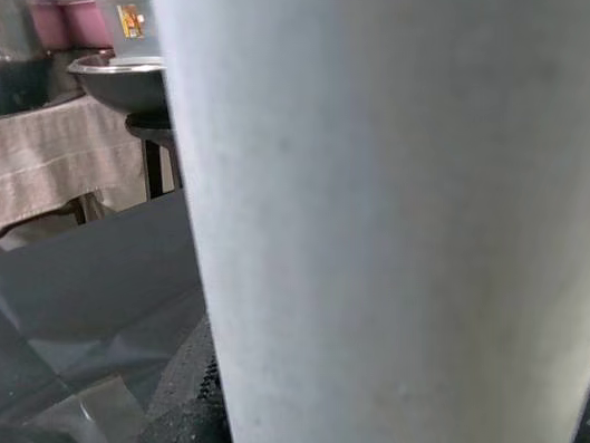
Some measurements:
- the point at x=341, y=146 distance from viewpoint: 0.041 m.
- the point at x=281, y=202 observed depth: 0.045 m.
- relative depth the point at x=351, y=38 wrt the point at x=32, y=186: -0.720 m.
